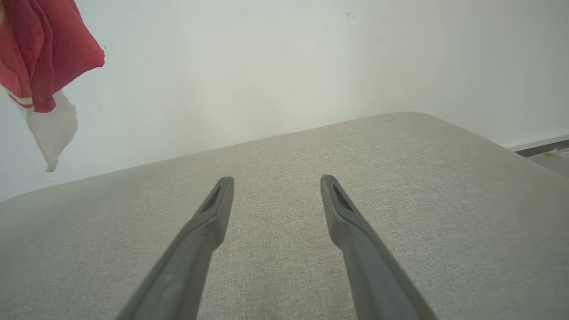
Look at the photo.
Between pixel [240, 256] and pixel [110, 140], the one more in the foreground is pixel [240, 256].
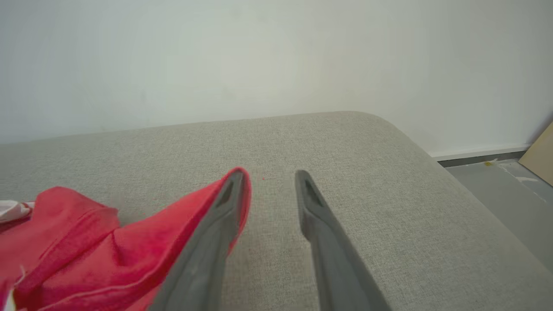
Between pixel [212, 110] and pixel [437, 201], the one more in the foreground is pixel [437, 201].
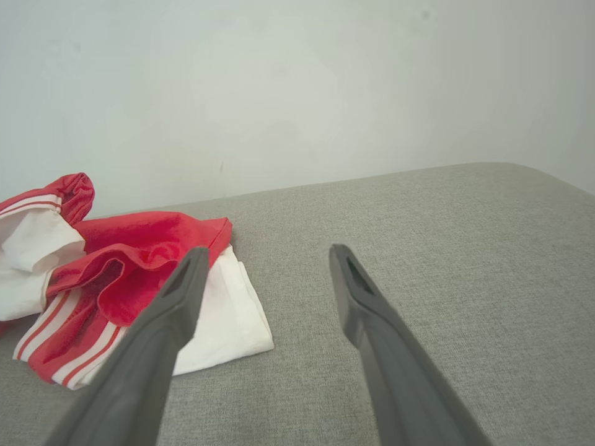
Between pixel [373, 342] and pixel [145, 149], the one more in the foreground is pixel [373, 342].
